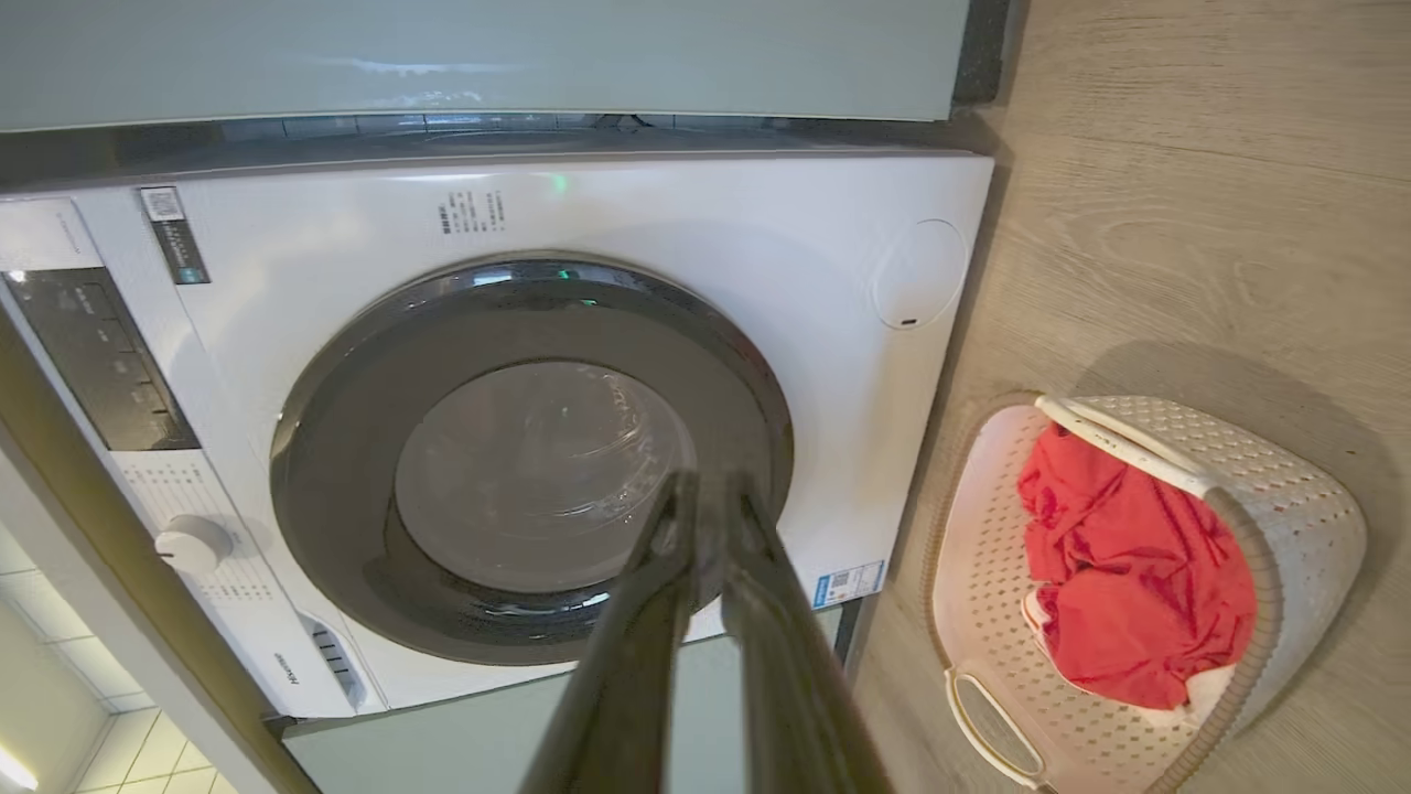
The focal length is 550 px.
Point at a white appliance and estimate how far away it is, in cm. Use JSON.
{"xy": [399, 356], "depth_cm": 42.5}
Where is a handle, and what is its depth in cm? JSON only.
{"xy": [1099, 428], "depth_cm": 31.8}
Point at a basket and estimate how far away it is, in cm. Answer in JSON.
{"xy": [1291, 514], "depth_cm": 26.4}
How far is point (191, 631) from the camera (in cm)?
52.5
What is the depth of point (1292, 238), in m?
0.33
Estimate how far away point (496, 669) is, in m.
0.67
